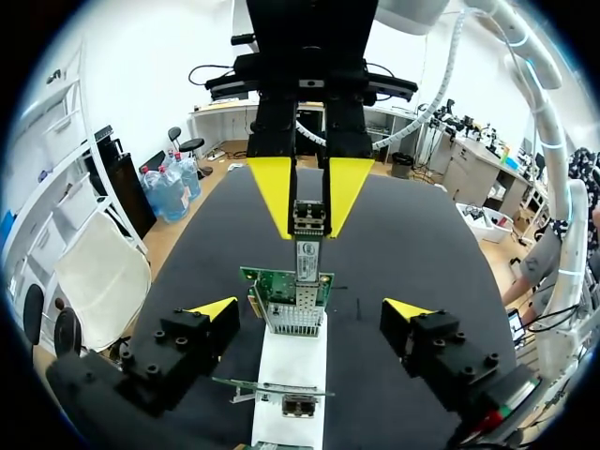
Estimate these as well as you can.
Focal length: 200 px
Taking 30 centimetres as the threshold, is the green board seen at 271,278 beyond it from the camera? no
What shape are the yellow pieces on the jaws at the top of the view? They are roughly triangular, narrowing to a point.
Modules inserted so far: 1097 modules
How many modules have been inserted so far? 1097 modules
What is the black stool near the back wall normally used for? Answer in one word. Sitting
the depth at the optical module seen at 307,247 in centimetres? 11.1 centimetres
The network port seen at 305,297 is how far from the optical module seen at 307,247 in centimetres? 5.7 centimetres
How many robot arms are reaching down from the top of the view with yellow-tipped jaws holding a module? One robot arm is holding a module there.
